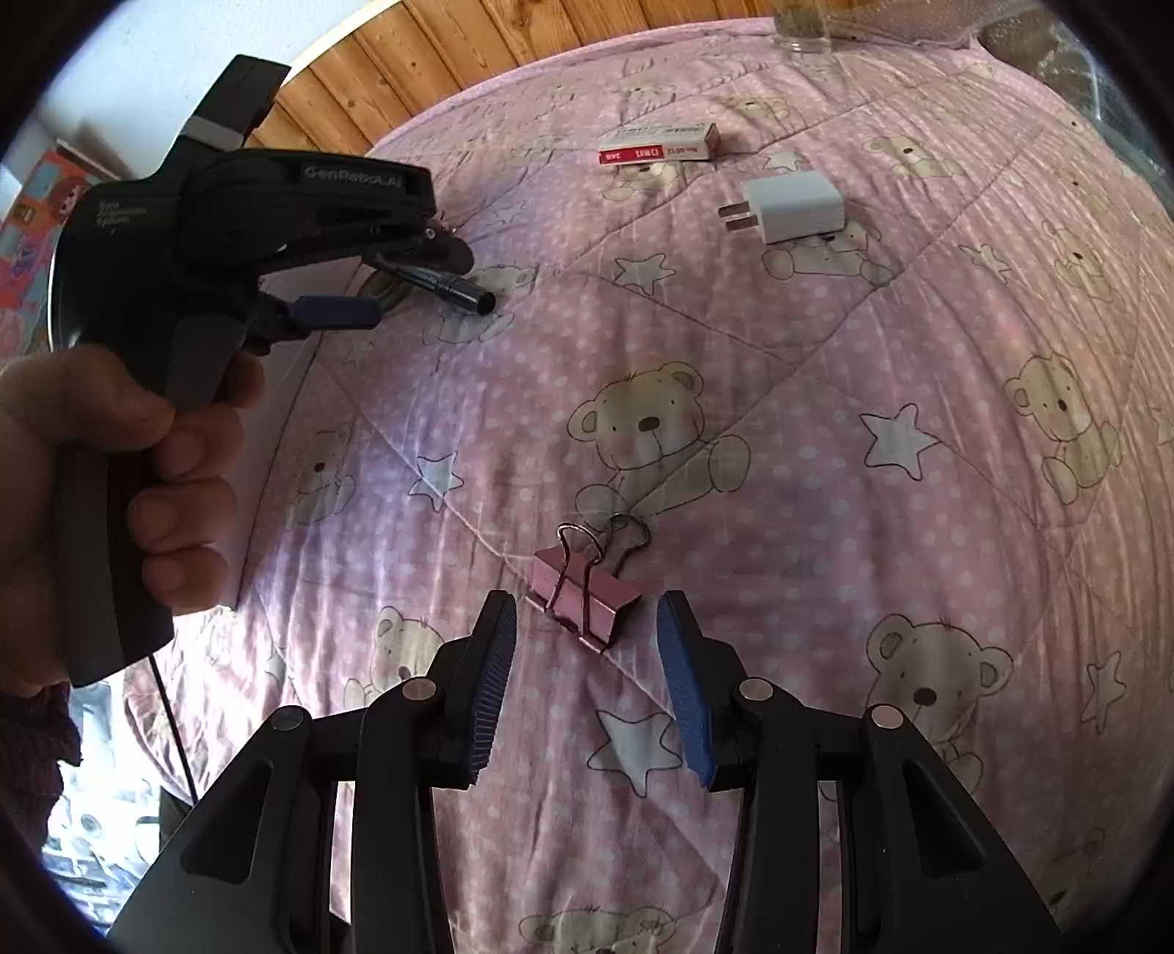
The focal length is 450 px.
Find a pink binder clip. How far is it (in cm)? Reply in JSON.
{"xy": [588, 601], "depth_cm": 13.1}
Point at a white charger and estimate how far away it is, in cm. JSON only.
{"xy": [800, 203], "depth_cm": 15.2}
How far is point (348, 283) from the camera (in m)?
0.302
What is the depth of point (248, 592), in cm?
21.0
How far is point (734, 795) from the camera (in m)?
0.100
